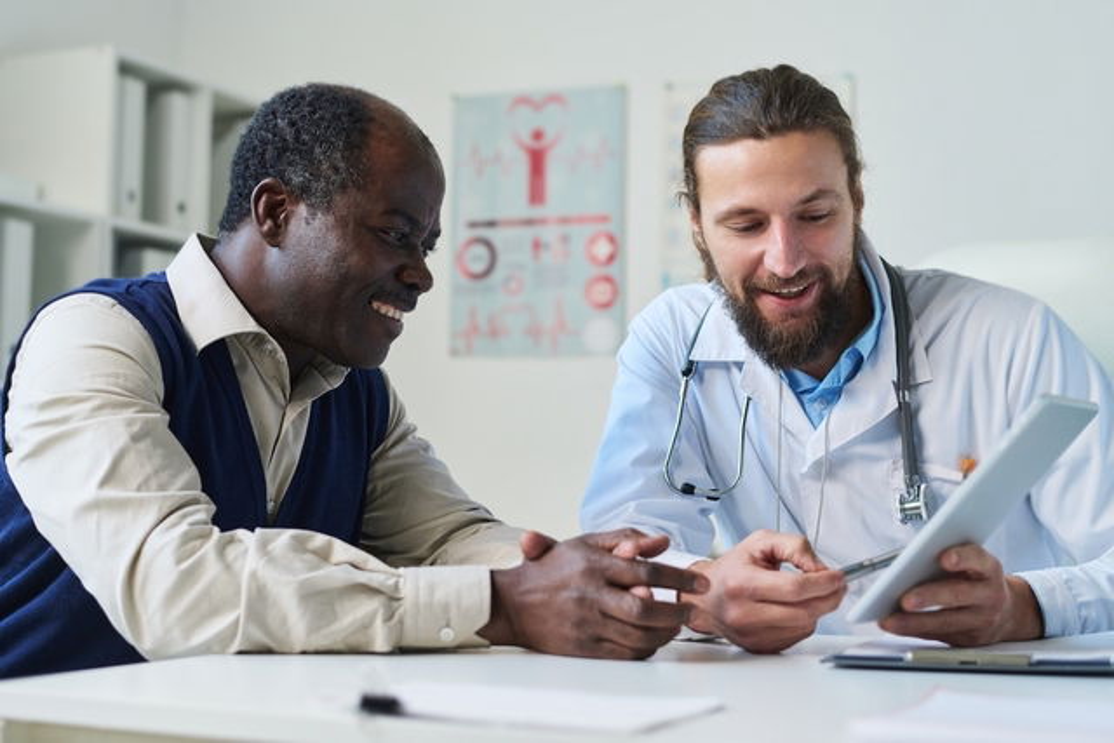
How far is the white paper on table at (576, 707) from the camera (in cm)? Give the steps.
Edge pixels: (391, 690), (717, 709)
True span across the line of sight ≈ 19.5 cm
Apparent span = √((717 - 391)² + (709 - 690)²) = 327 px
Focal length ≈ 1350 px
Depth = focal length × true span / apparent span = 1350 × 19.5 / 327 = 80.5 cm
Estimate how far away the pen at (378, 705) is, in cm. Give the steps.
Edge pixels: (358, 703), (403, 706)
True span across the line of sight ≈ 2.6 cm
Apparent span = √((403 - 358)² + (706 - 703)²) = 45 px
Depth = focal length × true span / apparent span = 1350 × 2.6 / 45 = 78.0 cm
